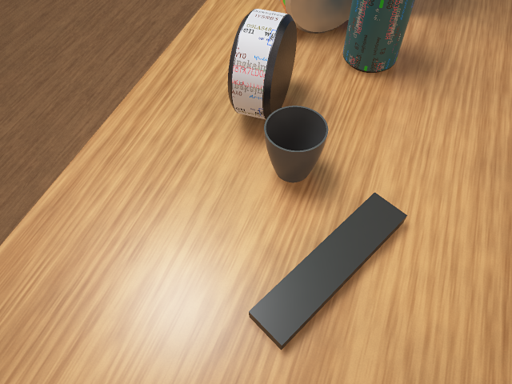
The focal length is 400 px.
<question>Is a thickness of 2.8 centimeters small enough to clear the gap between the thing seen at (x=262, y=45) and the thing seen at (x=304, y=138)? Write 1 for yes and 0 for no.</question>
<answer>0</answer>
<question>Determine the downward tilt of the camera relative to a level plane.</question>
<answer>55°</answer>
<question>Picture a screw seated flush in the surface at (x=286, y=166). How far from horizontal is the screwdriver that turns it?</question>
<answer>10°</answer>
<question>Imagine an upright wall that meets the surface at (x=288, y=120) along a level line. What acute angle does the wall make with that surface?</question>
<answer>7°</answer>
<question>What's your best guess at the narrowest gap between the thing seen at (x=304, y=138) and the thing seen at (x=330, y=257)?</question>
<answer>4.5 centimeters</answer>
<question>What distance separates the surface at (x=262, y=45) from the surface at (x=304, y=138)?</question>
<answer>7.7 centimeters</answer>
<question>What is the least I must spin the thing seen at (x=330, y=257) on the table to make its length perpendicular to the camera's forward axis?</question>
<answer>44°</answer>
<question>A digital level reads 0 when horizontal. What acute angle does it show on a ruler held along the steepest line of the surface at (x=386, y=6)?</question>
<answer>90°</answer>
